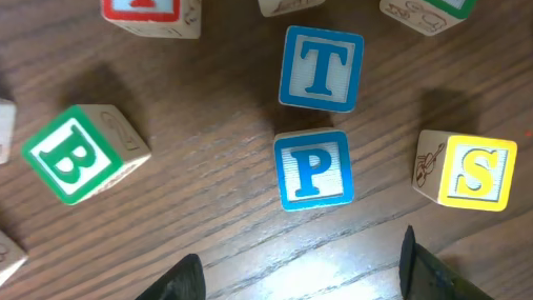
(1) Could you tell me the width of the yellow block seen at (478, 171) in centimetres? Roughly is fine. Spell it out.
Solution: three centimetres
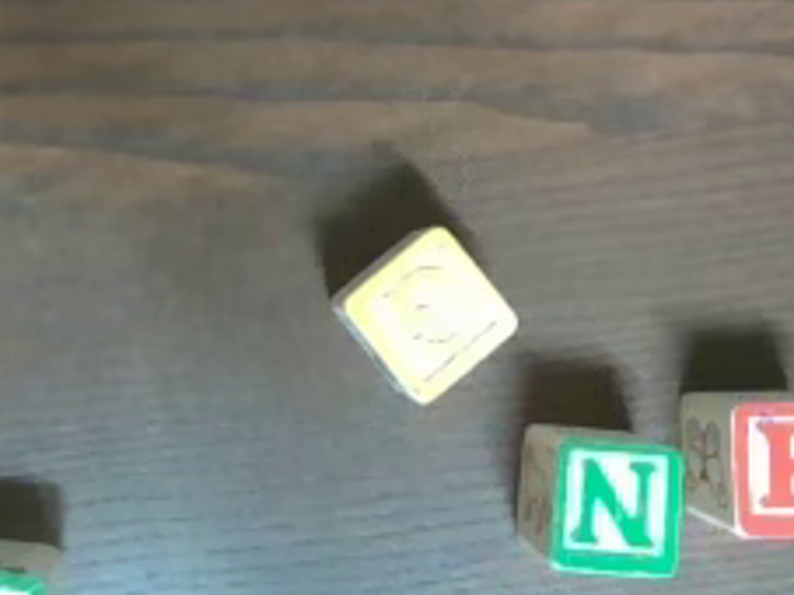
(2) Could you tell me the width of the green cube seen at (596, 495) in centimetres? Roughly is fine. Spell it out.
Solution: four centimetres
